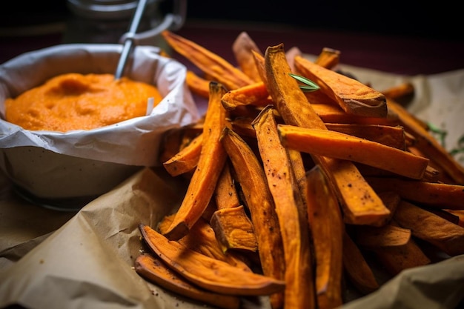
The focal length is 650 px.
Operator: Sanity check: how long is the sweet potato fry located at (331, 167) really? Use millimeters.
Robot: around 93mm
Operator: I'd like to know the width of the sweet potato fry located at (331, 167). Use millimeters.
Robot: around 15mm
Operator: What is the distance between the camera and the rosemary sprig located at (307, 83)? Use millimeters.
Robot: around 331mm
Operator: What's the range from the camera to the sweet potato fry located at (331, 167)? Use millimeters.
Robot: around 300mm
